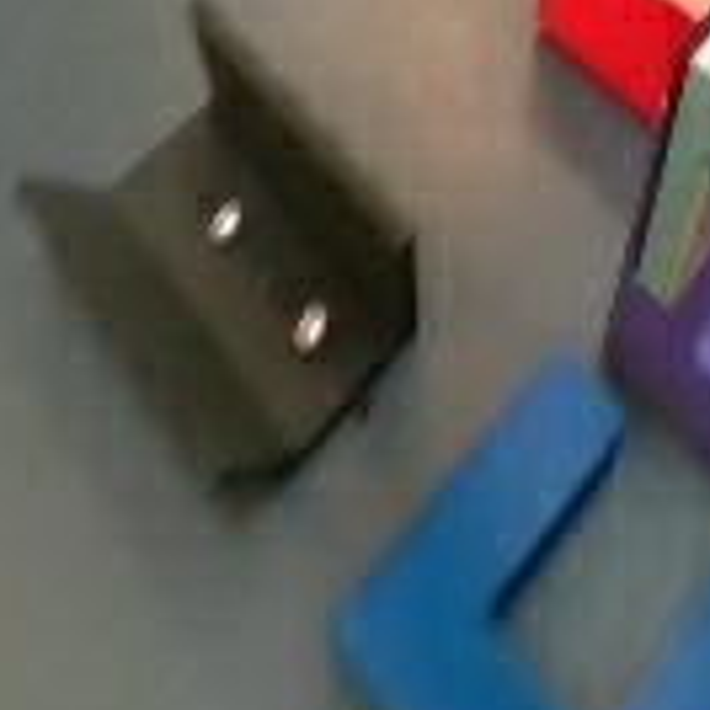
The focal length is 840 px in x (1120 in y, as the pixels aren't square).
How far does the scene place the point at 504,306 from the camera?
1.021 ft

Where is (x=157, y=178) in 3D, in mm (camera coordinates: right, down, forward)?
(-78, -54, 339)

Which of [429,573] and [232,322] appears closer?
[429,573]

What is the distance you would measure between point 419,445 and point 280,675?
0.235 ft

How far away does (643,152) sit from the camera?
331 millimetres

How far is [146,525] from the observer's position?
295 mm

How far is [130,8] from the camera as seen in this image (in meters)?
0.387

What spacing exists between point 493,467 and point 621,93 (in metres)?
0.151

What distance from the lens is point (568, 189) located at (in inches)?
12.89

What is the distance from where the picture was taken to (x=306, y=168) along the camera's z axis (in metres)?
0.298

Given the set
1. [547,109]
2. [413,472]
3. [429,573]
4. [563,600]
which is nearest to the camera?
[429,573]

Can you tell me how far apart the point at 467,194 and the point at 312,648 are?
0.468 ft

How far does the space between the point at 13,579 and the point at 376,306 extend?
0.455 feet

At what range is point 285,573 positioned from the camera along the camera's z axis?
284 millimetres

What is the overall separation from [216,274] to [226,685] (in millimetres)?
111

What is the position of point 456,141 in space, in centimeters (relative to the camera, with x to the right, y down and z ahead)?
(4.2, -6.7, 34.1)

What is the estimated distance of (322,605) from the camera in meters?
0.279

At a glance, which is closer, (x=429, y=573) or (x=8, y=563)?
(x=429, y=573)

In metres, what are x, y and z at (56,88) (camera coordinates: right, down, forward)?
(-0.131, -0.089, 0.372)

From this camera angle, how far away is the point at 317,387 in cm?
30.0

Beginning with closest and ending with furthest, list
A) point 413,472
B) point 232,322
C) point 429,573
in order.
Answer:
point 429,573 → point 413,472 → point 232,322

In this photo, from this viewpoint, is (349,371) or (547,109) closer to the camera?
(349,371)

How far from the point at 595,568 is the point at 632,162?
130 mm
